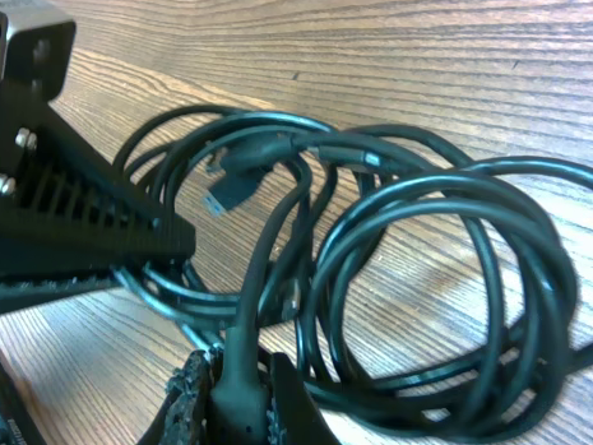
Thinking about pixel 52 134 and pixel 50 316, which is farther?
pixel 50 316

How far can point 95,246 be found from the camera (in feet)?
0.374

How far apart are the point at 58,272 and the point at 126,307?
0.840 ft

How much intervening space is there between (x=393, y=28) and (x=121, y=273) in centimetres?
24.5

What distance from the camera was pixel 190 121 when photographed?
359mm

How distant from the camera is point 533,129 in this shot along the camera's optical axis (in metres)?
0.231

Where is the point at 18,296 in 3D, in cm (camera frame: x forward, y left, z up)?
(11.2, 8.1, -2.2)

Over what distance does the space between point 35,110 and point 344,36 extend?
234mm

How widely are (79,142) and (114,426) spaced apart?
0.954 ft

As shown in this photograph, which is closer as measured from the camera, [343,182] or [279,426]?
[279,426]

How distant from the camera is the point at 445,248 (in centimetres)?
23.9

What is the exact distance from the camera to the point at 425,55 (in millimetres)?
268

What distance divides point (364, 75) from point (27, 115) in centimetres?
22.1

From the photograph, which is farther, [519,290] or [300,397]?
[519,290]

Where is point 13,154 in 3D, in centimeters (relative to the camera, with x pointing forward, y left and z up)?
(10.7, 7.9, 1.9)

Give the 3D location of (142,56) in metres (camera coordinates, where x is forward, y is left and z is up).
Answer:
(0.418, 0.162, 0.174)

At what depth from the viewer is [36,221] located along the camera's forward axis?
0.337 feet

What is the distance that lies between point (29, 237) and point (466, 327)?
20.7 cm

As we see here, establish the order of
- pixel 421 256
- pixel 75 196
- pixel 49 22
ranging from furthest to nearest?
pixel 421 256 → pixel 49 22 → pixel 75 196

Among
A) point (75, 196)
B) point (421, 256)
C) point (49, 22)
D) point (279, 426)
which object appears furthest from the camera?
point (421, 256)

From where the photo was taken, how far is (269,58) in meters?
0.330

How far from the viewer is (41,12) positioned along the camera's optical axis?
0.151m

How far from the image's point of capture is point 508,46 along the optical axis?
24.5cm
